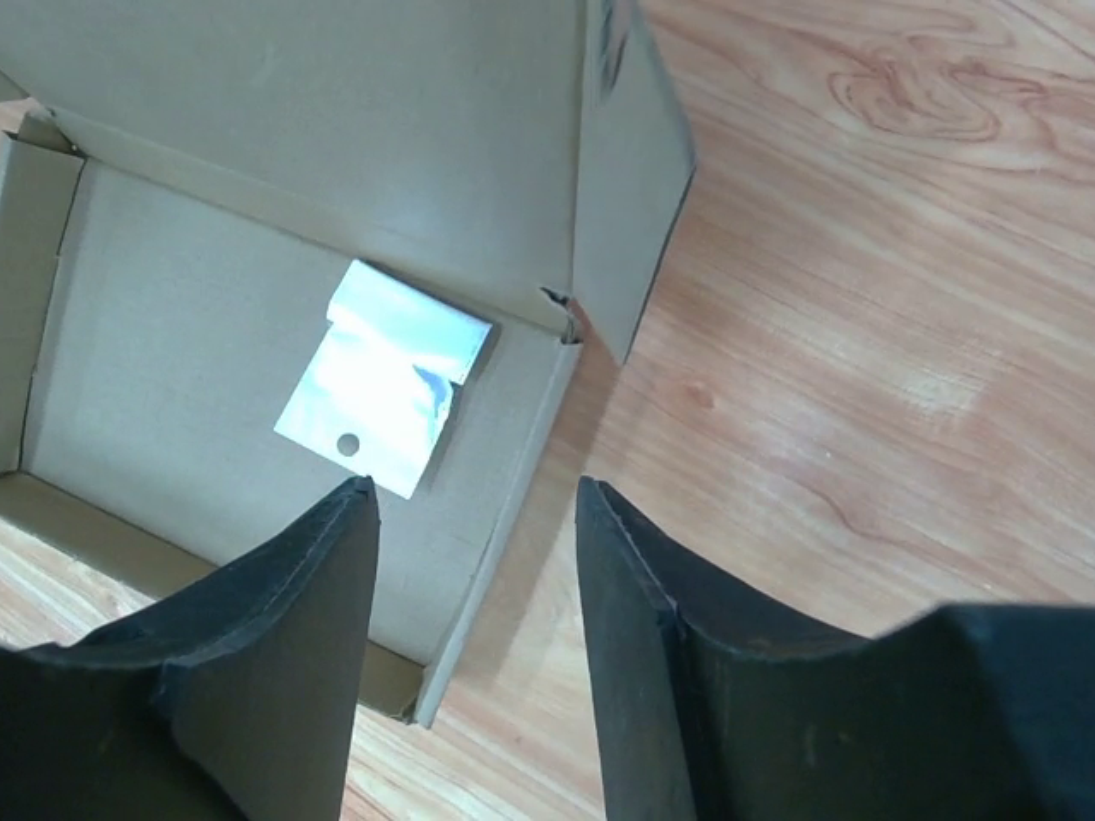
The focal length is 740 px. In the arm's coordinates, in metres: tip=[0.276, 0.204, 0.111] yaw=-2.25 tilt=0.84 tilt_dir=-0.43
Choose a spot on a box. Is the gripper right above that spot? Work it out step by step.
Box: at (272, 137)
Spot straight below the gripper: (534, 443)
Error right in the picture ≈ -0.058 m
Error up in the picture ≈ 0.085 m
Picture right, in the arm's axes = (cos(yaw), sin(yaw)) = (cos(-2.25), sin(-2.25)) = (-0.628, -0.778)
Picture up, in the arm's axes = (-sin(yaw), cos(yaw)) = (0.778, -0.628)
Move = error right × picture right + error up × picture up = -0.058 × (-0.628, -0.778) + 0.085 × (0.778, -0.628) = (0.103, -0.008) m
Target = tip + move = (0.276, 0.204) + (0.103, -0.008) = (0.379, 0.196) m
Distance to move = √(0.103² + (-0.008)²) = 0.103 m
Lined up (within 0.02 m)? 0.103 ≥ 0.02, so no
